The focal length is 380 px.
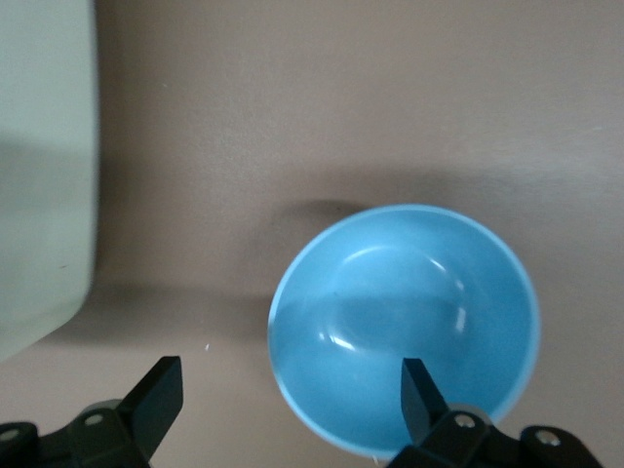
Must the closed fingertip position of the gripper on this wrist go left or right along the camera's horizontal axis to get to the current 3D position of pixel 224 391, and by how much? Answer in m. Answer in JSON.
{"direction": "left", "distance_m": 0.050}

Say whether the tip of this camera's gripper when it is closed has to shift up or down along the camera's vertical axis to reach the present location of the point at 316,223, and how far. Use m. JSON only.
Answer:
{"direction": "up", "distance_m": 0.071}

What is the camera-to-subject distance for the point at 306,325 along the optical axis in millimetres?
218

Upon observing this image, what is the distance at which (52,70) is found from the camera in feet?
0.533

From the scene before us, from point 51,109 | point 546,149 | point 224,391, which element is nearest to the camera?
point 51,109

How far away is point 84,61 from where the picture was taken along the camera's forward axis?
184 millimetres

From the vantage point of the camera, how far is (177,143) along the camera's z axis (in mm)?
224

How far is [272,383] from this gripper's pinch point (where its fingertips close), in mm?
95

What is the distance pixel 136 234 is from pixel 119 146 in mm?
53

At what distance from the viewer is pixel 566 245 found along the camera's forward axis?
0.236 metres

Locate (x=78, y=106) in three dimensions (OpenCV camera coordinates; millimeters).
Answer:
(-115, -64, 183)

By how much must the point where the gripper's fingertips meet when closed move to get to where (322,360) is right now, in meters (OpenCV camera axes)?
(0.014, 0.008, 0.054)

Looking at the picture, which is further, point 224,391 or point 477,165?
point 224,391

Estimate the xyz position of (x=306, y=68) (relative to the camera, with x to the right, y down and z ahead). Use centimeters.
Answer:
(-0.5, -9.8, 21.8)

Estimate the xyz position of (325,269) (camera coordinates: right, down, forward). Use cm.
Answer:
(0.6, 1.8, 21.8)

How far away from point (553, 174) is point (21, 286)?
0.285 m

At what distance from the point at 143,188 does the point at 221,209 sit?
49 millimetres

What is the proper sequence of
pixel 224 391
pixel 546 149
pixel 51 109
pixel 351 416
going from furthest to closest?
1. pixel 224 391
2. pixel 546 149
3. pixel 351 416
4. pixel 51 109

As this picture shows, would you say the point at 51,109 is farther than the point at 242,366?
No

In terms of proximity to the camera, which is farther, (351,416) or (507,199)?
(507,199)

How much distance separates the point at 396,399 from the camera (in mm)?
219

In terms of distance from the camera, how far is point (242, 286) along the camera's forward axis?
239mm

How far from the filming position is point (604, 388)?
0.252 meters

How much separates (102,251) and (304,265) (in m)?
0.131

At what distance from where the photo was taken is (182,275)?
9.35 inches

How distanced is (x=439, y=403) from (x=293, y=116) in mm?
170

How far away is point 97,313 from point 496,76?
0.938 ft
